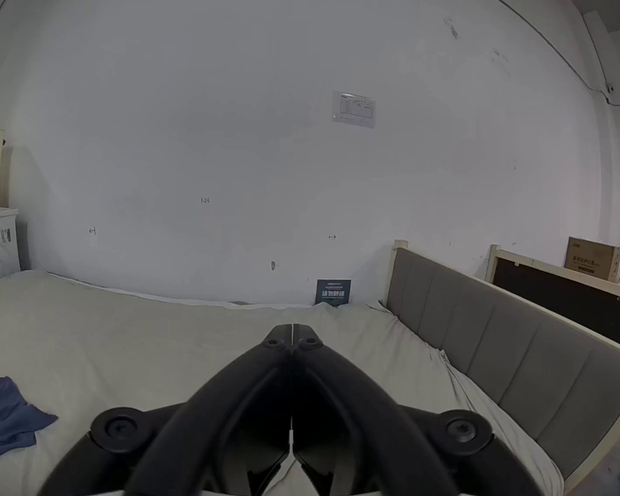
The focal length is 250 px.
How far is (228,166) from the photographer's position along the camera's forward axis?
1.056m

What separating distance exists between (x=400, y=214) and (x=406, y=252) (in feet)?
0.830

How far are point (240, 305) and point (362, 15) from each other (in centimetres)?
170.3

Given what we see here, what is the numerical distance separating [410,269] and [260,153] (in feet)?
2.822

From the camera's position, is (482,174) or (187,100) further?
(482,174)

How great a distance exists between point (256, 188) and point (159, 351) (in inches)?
31.24

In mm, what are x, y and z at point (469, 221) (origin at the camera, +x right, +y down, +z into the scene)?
(1016, -143, 1371)

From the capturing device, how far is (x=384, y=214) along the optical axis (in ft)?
4.085

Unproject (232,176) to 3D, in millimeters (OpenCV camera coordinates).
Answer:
(-355, -325, 1071)

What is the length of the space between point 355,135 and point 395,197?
381mm

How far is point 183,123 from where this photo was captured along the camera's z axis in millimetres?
968

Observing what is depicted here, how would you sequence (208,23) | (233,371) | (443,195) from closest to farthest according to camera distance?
(233,371)
(208,23)
(443,195)

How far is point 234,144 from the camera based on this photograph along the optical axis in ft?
3.408

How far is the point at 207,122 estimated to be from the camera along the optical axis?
991 millimetres

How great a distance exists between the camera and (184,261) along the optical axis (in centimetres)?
110.5

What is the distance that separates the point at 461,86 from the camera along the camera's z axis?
3.852 ft

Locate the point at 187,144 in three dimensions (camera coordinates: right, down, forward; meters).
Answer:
(-0.571, -0.475, 0.996)

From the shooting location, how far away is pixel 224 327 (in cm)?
88.2

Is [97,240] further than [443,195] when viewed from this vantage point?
No

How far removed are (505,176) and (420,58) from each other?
3.277 ft

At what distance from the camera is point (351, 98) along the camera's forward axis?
108.7 centimetres

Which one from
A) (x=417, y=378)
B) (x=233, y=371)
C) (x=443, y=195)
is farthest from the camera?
(x=443, y=195)

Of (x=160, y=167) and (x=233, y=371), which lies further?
(x=160, y=167)
